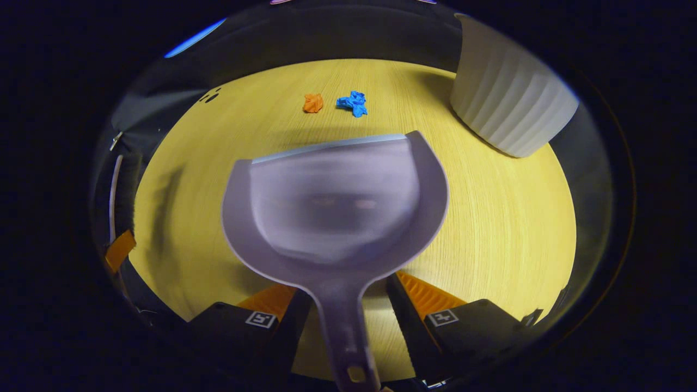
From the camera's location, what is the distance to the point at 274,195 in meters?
0.174

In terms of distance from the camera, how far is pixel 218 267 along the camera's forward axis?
0.153 meters

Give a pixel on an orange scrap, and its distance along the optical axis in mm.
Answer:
(312, 102), 221 mm

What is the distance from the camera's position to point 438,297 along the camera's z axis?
90 millimetres

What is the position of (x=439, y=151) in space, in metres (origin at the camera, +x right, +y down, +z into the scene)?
(0.114, -0.070, 0.192)

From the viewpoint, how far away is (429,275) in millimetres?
140

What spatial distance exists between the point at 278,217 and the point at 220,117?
327 millimetres

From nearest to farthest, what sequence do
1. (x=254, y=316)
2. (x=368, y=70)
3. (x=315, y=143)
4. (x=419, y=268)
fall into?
(x=254, y=316) < (x=419, y=268) < (x=315, y=143) < (x=368, y=70)

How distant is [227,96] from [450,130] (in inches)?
21.40

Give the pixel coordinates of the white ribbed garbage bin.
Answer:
(512, 103)

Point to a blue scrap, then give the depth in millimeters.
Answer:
[352, 102], 214 millimeters

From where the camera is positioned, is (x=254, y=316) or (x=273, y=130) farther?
(x=273, y=130)

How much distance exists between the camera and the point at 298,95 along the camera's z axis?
0.843ft

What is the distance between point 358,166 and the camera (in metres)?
0.176

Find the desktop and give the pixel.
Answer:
[506,218]

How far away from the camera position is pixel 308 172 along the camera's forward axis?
7.02 inches

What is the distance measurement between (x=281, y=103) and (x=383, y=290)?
1.144ft

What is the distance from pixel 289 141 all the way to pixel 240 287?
0.213 meters

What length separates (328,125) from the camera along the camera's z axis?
0.218 m

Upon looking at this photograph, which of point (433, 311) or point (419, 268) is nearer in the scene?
point (433, 311)

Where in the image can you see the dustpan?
[335,201]

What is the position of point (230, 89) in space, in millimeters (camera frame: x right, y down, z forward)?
(-367, -390, 332)
